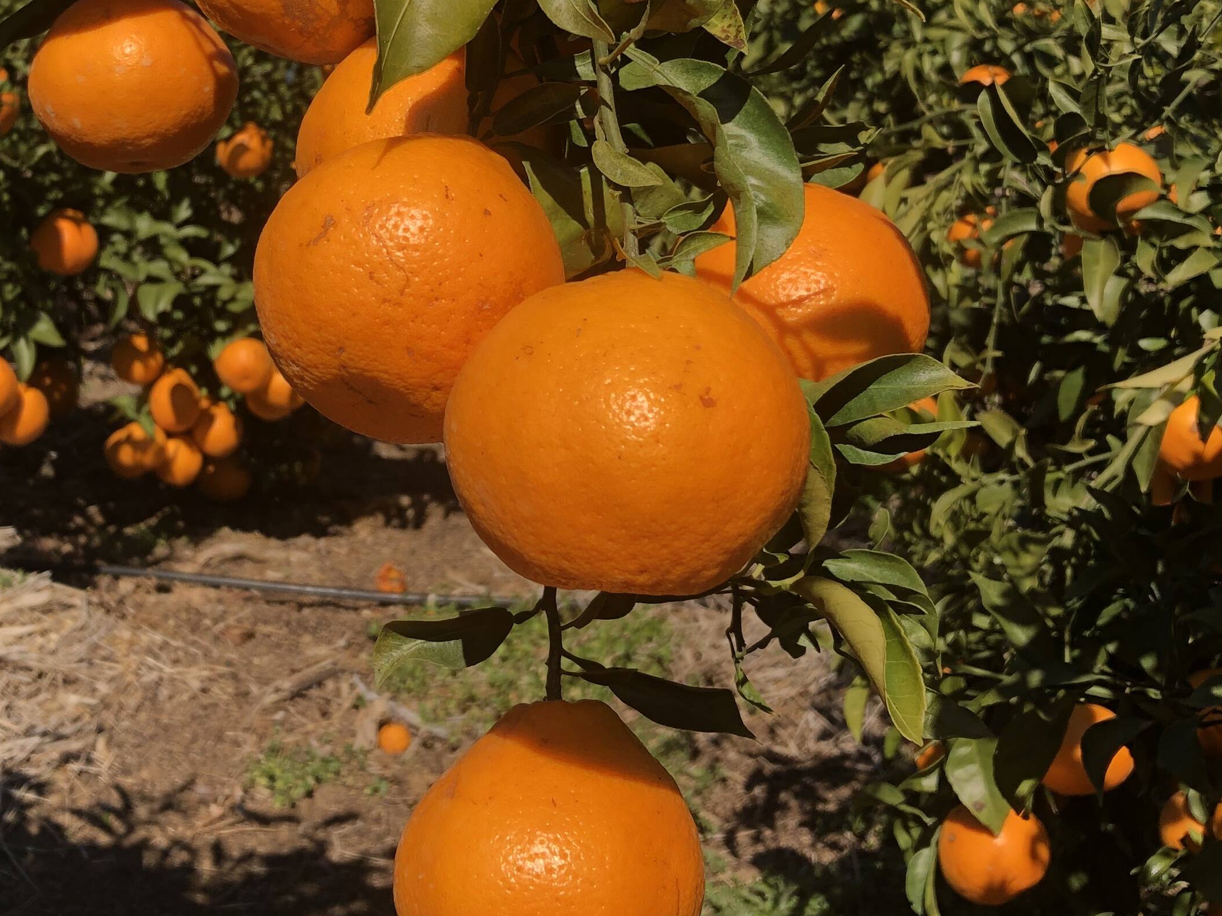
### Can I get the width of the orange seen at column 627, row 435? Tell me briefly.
Just about 7.8 centimeters.

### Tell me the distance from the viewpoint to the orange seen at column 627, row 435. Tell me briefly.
That's 48.1 centimeters.

